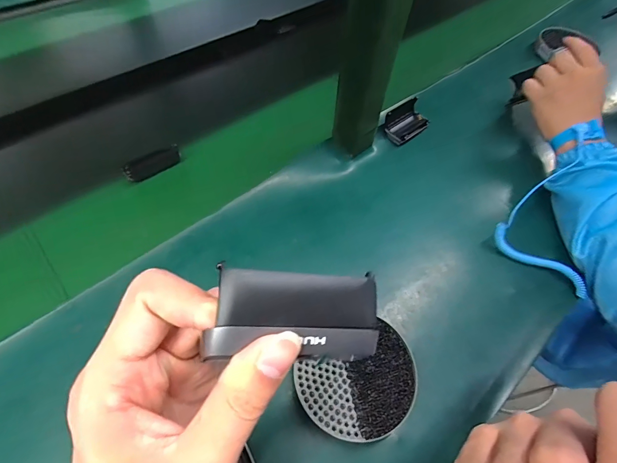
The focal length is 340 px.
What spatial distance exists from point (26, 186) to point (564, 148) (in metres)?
0.873

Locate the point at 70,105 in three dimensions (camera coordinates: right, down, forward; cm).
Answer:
(-43.0, -22.7, 62.1)

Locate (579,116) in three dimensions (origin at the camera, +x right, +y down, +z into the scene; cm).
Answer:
(35.3, -15.0, 44.8)

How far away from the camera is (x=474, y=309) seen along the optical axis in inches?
15.33

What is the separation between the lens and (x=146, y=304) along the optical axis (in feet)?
0.420

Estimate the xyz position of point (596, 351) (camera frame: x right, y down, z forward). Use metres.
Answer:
(0.466, 0.194, 0.557)

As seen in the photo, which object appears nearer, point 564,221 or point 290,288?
point 290,288

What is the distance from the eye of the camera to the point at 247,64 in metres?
0.727

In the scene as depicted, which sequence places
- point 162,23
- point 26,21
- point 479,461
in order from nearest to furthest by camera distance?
point 479,461 → point 26,21 → point 162,23

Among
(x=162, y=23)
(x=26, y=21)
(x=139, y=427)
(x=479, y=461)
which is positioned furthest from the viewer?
(x=162, y=23)

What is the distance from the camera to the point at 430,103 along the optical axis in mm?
553

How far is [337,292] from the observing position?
0.145 metres

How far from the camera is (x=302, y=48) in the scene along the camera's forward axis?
73.4 cm

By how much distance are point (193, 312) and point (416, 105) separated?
52.0 centimetres

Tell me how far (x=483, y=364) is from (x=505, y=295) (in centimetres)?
9.1

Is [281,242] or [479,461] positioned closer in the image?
[479,461]

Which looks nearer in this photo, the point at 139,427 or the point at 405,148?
the point at 139,427

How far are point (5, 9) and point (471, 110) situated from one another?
0.891m

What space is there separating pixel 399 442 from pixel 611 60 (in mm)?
780

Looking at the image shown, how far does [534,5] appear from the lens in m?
1.063

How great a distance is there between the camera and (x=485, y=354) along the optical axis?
0.362m

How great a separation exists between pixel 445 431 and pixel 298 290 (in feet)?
0.897

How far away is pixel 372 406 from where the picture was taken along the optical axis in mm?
312
